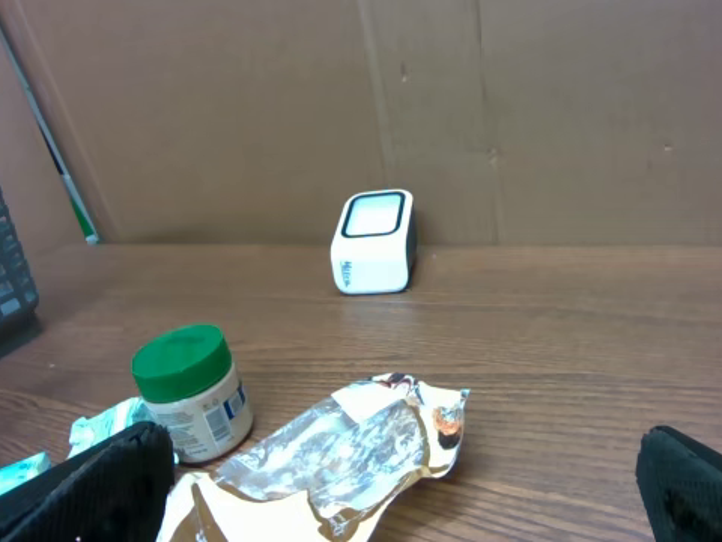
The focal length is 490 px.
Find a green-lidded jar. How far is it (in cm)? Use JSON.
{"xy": [182, 368], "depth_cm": 32.9}
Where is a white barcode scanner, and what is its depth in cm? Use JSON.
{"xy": [373, 241], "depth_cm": 55.1}
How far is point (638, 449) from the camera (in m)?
0.31
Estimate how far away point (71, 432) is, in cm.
38.2
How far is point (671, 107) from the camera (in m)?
0.50
